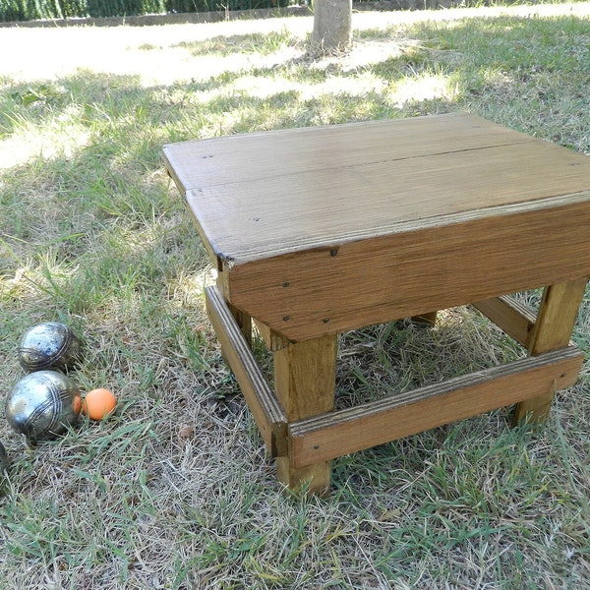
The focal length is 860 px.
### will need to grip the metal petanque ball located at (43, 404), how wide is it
Around 8 centimeters across.

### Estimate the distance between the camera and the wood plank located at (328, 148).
It's 82 centimeters away.

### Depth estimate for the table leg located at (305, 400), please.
I'd estimate 72 centimeters.

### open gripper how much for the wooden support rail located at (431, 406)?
About 4 centimeters across.

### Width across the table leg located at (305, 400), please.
About 4 centimeters across.

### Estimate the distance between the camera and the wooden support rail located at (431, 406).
76 centimeters or so.

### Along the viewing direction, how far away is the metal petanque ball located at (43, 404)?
83 centimeters or so.

